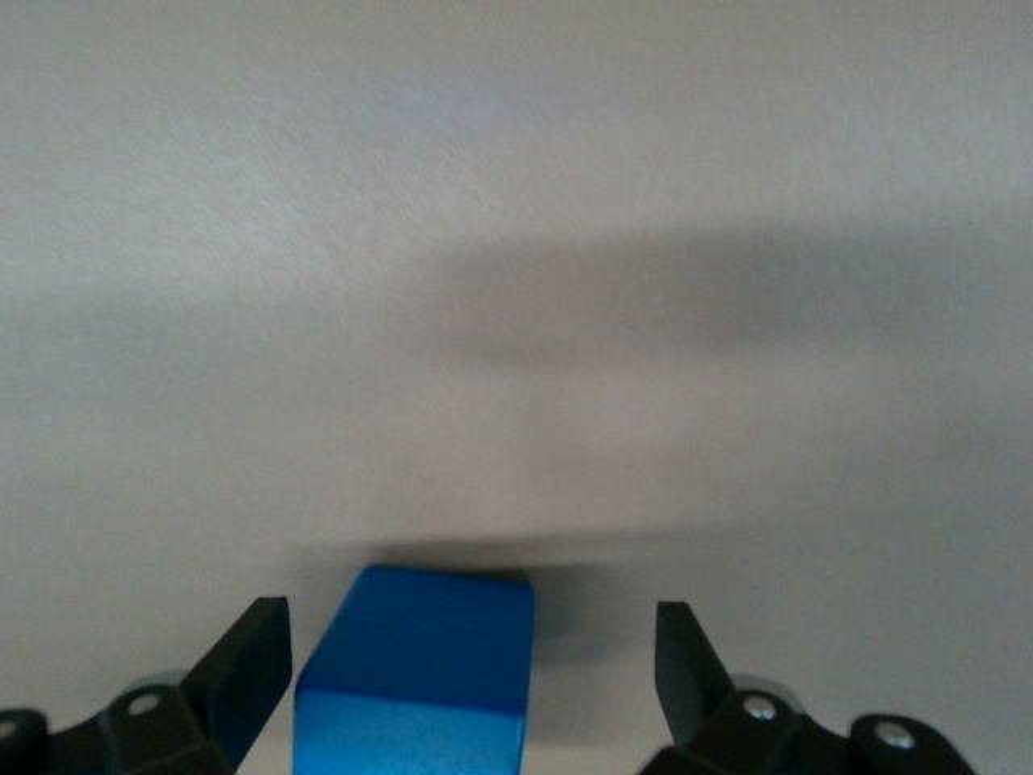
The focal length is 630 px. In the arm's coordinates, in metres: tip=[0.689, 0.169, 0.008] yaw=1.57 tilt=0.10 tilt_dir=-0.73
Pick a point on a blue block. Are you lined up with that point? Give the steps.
Blue block: pixel (414, 682)
Spot straight below the gripper: (479, 617)
Error right in the picture ≈ -0.009 m
Error up in the picture ≈ 0.006 m (measured in the arm's xy plane; from this camera angle, the point appears below the landing spot)
Picture right, in the arm's axes = (cos(yaw), sin(yaw)) = (cos(1.57), sin(1.57)) = (0.001, 1.000)
Picture up, in the arm's axes = (-sin(yaw), cos(yaw)) = (-1.000, 0.001)
Move = error right * picture right + error up * picture up = -0.009 * (0.001, 1.000) + 0.006 * (-1.000, 0.001) = (-0.006, -0.009) m
Goal = tip + move = (0.689, 0.169) + (-0.006, -0.009) = (0.683, 0.160) m
Distance to move = sqrt((-0.006)^2 + (-0.009)^2) = 0.011 m
Lined up (within 0.02 m)? 0.011 < 0.02, so yes
